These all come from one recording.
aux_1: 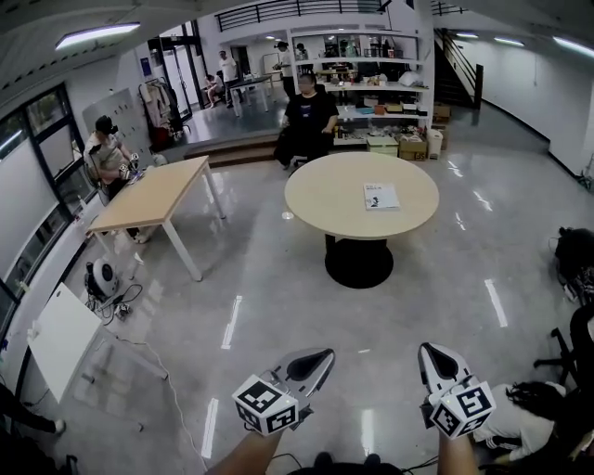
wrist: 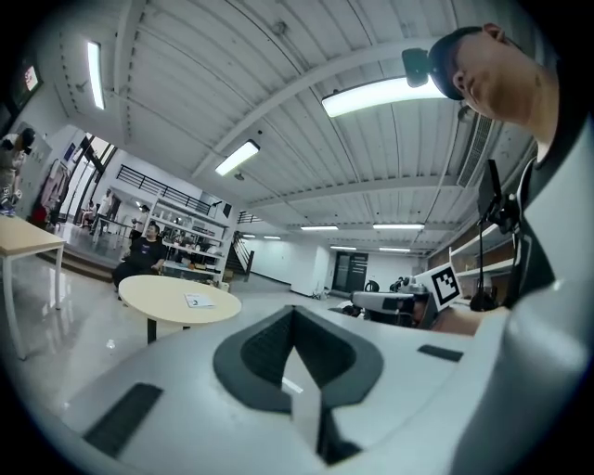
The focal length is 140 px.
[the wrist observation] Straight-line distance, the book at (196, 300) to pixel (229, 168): 2.0 meters.
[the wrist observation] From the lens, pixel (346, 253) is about 6.3 meters away.
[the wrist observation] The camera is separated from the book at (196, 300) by 0.9 meters.
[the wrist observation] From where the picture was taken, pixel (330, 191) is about 2.6 meters away.
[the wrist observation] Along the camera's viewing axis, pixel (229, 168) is 2.1 meters out.
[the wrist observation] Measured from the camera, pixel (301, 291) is 5.4 meters away.
